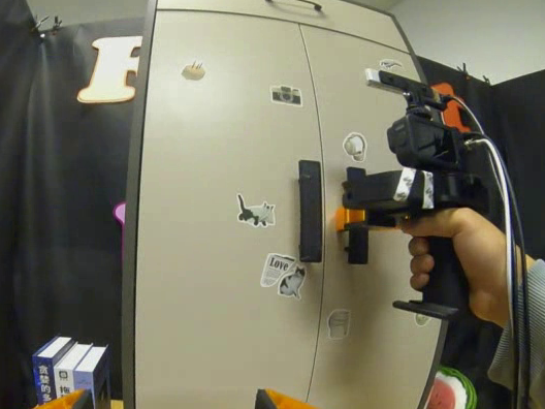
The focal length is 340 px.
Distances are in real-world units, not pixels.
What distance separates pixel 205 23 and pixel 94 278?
0.79 meters

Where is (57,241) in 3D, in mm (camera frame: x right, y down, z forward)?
(-601, 105, 781)

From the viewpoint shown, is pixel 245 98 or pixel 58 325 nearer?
pixel 245 98

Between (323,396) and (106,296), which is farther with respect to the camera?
(106,296)

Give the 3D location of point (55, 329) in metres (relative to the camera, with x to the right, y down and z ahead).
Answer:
(-0.612, 0.407, 0.732)

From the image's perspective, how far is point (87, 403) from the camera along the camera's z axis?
105 millimetres

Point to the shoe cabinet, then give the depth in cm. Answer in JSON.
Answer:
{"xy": [228, 234], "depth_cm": 40.7}

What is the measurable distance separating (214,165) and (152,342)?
0.27 metres

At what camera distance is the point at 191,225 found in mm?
394

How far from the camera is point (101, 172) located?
2.805 feet

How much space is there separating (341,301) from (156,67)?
455 mm

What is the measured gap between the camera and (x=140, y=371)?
13.46 inches

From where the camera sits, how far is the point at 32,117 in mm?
757

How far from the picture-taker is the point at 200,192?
404 millimetres

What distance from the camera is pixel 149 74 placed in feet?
1.36

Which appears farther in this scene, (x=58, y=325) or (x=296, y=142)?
(x=58, y=325)

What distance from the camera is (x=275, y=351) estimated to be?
403 mm

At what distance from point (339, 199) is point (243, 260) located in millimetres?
169
